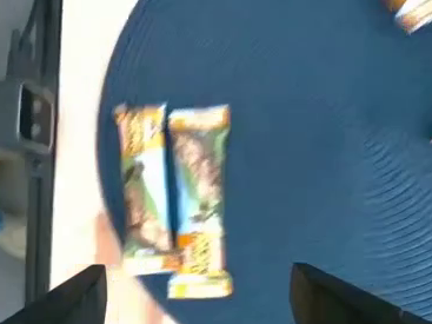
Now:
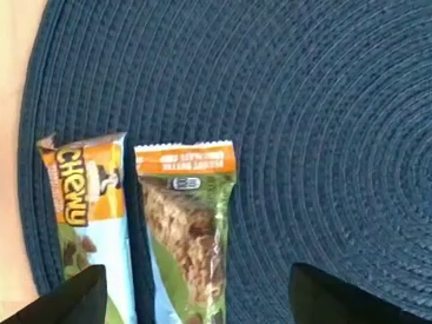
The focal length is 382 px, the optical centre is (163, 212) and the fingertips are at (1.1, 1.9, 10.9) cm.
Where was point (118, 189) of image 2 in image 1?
[161, 133]
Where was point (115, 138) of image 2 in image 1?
[161, 104]
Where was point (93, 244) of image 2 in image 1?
[145, 165]
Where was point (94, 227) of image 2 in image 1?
[146, 156]
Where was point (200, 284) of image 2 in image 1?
[206, 187]
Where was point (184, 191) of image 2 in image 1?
[198, 135]
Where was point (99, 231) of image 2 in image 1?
[148, 158]
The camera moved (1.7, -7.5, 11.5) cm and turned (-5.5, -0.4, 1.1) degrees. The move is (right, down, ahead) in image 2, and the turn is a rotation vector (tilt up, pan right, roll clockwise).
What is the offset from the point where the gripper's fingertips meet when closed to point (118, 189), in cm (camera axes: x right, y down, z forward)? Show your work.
In image 1: (161, 133)
Lens distortion: small
With the camera's turn undone = (161, 133) rotated by (5.5, 0.4, -1.1) degrees = (162, 94)
Disparity in y = 94 − 189 = -95 px
Pixels from centre = 94 − 212 = -118 px
Depth = (focal length × move down − pixels from centre × move ahead) ÷ disparity = (382 × (-7.5) − (-118) × 11.5) ÷ (-95) = (-2865 − (-1357)) ÷ (-95) = -1508 ÷ (-95) = 15.9 cm
Right of the camera = (x − centre x) × depth ÷ focal length = (118 − 163) × 15.9 ÷ 382 = -1.9 cm
Down from the camera = (y − centre y) × depth ÷ focal length = (189 − 212) × 15.9 ÷ 382 = -1.0 cm
From the fingertips = (right, down, depth) − fingertips = (-1.9, -1.0, 15.9) − (1.1, 1.9, 10.9) = (-3.0, -2.9, 5.0) cm
Between the fingers? no
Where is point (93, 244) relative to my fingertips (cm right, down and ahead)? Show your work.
In image 1: (145, 165)
Lens distortion: small
With the camera's turn undone = (145, 165) rotated by (5.5, 0.4, -1.1) degrees = (146, 128)
Disparity in y = 128 − 244 = -116 px
Pixels from centre = 128 − 212 = -84 px
Depth = (focal length × move down − pixels from centre × move ahead) ÷ disparity = (382 × (-7.5) − (-84) × 11.5) ÷ (-116) = (-2865 − (-966)) ÷ (-116) = -1899 ÷ (-116) = 16.4 cm
Right of the camera = (x − centre x) × depth ÷ focal length = (93 − 163) × 16.4 ÷ 382 = -3.0 cm
Down from the camera = (y − centre y) × depth ÷ focal length = (244 − 212) × 16.4 ÷ 382 = 1.4 cm
From the fingertips = (right, down, depth) − fingertips = (-3.0, 1.4, 16.4) − (1.1, 1.9, 10.9) = (-4.1, -0.5, 5.5) cm
Between the fingers? no
